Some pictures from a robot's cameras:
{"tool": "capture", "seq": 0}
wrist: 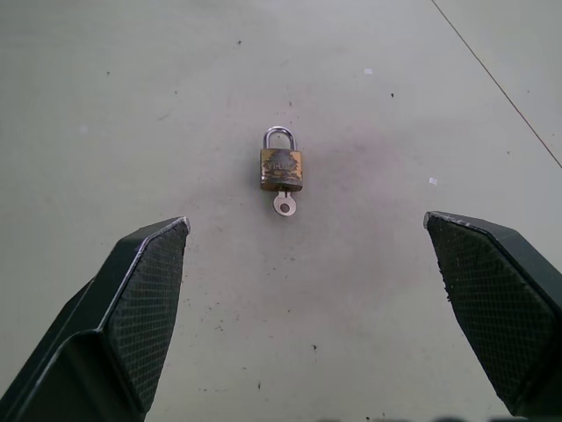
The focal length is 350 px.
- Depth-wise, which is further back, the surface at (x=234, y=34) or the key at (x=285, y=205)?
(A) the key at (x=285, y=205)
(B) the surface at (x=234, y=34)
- B
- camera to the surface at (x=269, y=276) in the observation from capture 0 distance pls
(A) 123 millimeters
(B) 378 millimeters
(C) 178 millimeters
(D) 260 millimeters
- C
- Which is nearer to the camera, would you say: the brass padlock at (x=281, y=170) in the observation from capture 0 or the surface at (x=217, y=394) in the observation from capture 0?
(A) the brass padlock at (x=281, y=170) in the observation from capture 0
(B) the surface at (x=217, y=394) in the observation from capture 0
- B
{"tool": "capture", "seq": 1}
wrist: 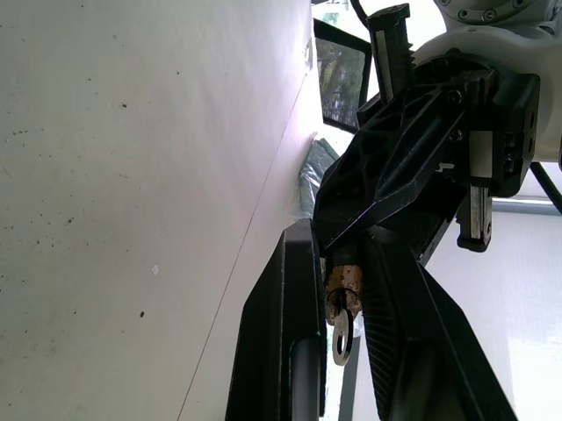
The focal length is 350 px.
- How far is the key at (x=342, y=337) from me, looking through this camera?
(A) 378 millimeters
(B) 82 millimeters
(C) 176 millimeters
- B
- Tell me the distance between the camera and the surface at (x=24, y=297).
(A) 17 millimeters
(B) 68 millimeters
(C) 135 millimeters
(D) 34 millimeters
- C
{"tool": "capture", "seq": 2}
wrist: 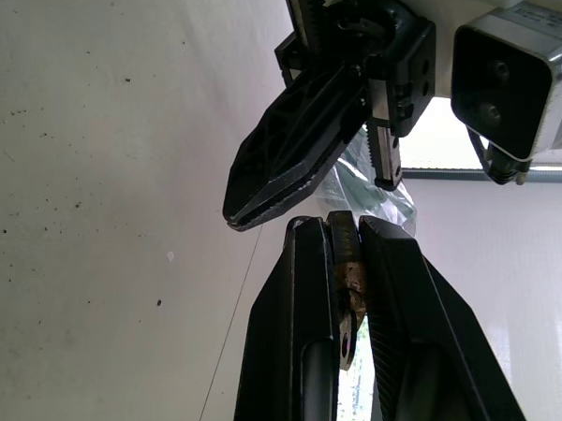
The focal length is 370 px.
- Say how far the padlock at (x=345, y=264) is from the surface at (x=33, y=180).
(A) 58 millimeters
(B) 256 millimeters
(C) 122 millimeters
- C
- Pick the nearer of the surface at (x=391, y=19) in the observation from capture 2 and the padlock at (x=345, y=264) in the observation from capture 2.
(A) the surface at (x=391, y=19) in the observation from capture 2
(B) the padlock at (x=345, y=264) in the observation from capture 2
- B
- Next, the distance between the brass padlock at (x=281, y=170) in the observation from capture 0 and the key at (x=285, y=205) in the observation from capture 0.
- 20 millimeters.
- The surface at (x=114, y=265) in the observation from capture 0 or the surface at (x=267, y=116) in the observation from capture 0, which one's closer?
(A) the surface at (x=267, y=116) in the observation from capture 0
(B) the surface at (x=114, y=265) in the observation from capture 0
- B
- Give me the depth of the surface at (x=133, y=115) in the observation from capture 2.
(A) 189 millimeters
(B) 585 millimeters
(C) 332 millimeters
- A
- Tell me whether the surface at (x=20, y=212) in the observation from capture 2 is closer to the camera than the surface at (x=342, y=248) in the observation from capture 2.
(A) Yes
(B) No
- B
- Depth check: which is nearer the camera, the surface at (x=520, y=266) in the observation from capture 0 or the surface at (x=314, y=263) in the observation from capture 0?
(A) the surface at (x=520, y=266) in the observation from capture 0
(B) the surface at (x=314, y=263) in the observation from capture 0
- A
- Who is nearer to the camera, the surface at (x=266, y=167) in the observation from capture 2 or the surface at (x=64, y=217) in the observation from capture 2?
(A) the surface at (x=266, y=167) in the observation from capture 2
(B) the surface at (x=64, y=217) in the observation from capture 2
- A
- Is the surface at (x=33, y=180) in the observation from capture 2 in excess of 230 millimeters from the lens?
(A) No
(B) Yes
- A
